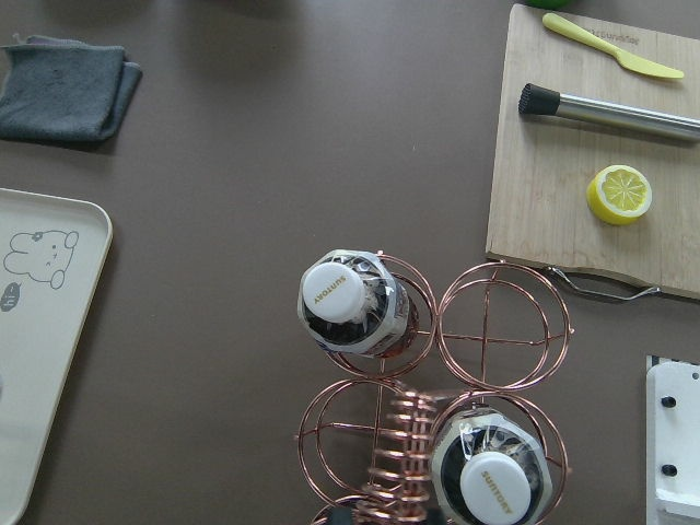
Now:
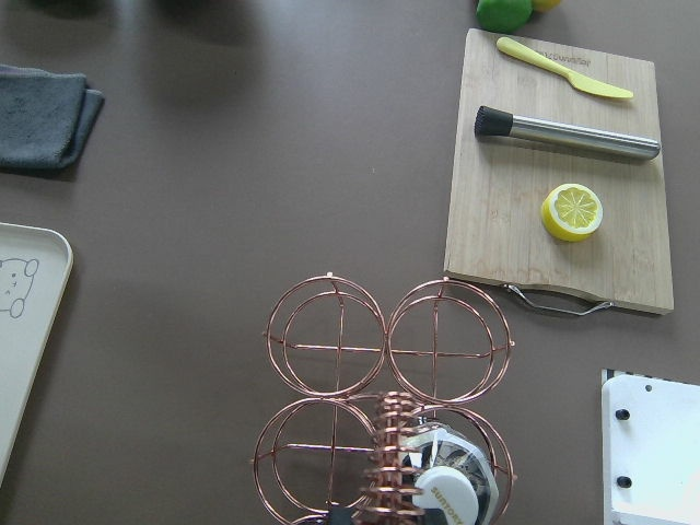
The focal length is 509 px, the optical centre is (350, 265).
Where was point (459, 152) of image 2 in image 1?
[503, 131]
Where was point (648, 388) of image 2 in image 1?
[694, 376]
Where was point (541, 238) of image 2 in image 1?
[587, 221]
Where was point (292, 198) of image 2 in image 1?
[332, 175]
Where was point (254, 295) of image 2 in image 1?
[293, 273]
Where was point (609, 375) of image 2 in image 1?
[654, 362]
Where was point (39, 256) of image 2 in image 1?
[79, 228]
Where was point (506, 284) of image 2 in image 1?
[550, 267]
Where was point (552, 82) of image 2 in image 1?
[600, 60]
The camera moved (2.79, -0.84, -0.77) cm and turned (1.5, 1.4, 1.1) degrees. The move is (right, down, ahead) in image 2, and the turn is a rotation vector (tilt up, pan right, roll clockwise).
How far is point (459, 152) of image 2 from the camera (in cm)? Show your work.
Same point in image 1: (503, 131)
Lens distortion: small
With the camera's turn undone = (503, 131) rotated by (-1.5, -1.4, -1.1) degrees = (486, 143)
Parallax in x = 486 - 459 = 27 px
Pixels from centre = 486 - 350 = 136 px
Depth = (focal length × move right - pixels from centre × move ahead) / parallax = (509 × 2.79 - 136 × (-0.77)) / 27 = (1420.11 - (-104.72)) / 27 = 1524.83 / 27 = 56.5 cm
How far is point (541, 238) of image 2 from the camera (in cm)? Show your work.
Same point in image 1: (587, 221)
Lens distortion: small
With the camera's turn undone = (587, 221) rotated by (-1.5, -1.4, -1.1) degrees = (571, 230)
Parallax in x = 571 - 541 = 30 px
Pixels from centre = 571 - 350 = 221 px
Depth = (focal length × move right - pixels from centre × move ahead) / parallax = (509 × 2.79 - 221 × (-0.77)) / 30 = (1420.11 - (-170.17)) / 30 = 1590.28 / 30 = 53.0 cm
